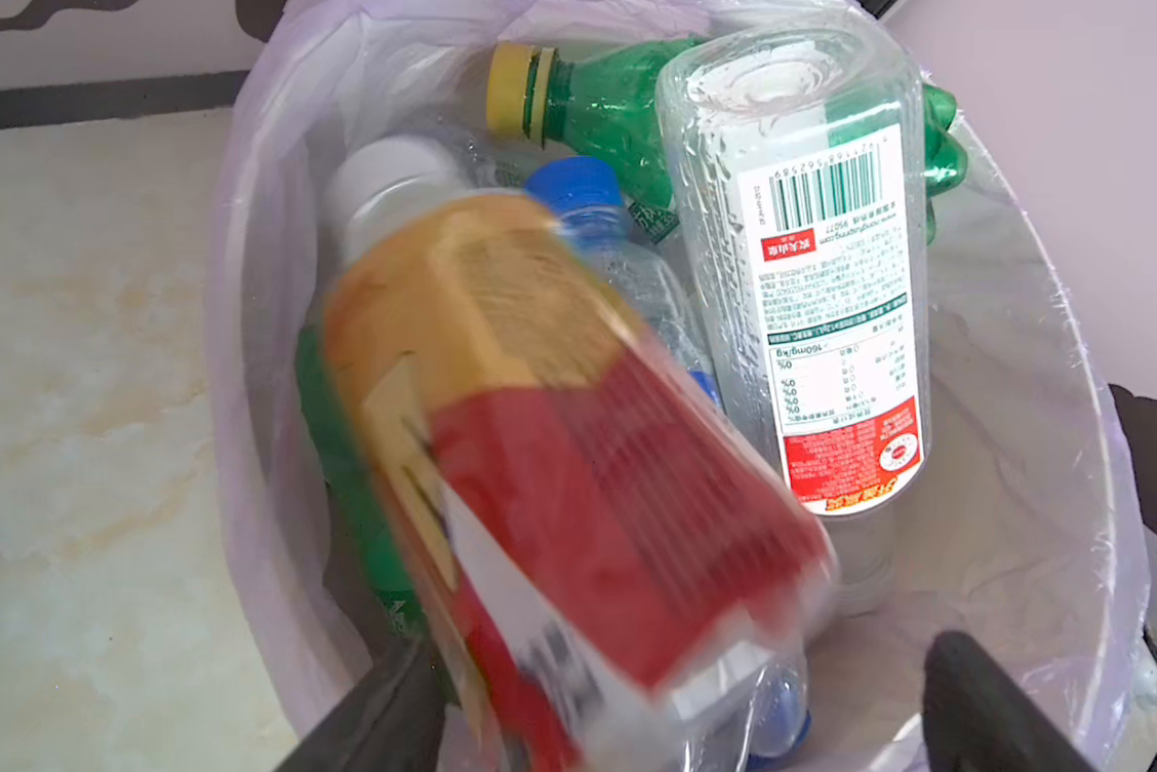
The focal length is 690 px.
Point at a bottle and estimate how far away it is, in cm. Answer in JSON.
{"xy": [792, 121], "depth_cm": 18.6}
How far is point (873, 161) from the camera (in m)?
0.19
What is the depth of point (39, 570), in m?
0.31
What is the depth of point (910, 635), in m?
0.26
